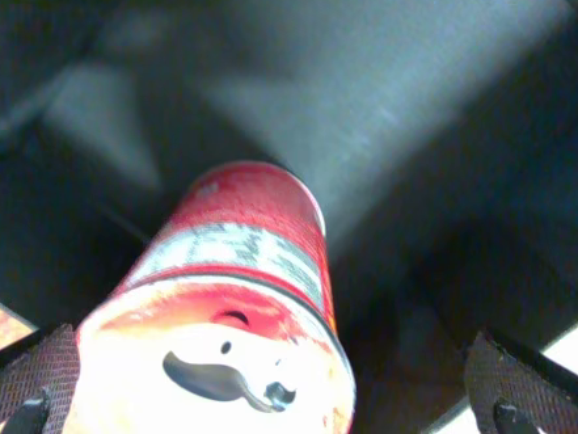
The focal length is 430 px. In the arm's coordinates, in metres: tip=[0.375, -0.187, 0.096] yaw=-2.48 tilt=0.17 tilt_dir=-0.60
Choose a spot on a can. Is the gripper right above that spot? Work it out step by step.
Can: pixel (211, 354)
Where the gripper would land: (265, 348)
Gap right in the image ≈ -0.011 m
Gap up in the image ≈ 0.000 m
Image right, in the arm's axes = (cos(yaw), sin(yaw)) = (cos(-2.48), sin(-2.48)) = (-0.789, -0.614)
Image up, in the arm's axes = (-sin(yaw), cos(yaw)) = (0.614, -0.789)
Move = gap right × image right + gap up × image up = -0.011 × (-0.789, -0.614) + 0.000 × (0.614, -0.789) = (0.009, 0.007) m
Goal = tip + move = (0.375, -0.187) + (0.009, 0.007) = (0.384, -0.180) m
Length of the move = √(0.009² + 0.007²) = 0.011 m
Lined up (within 0.02 m)? 0.011 < 0.02, so yes
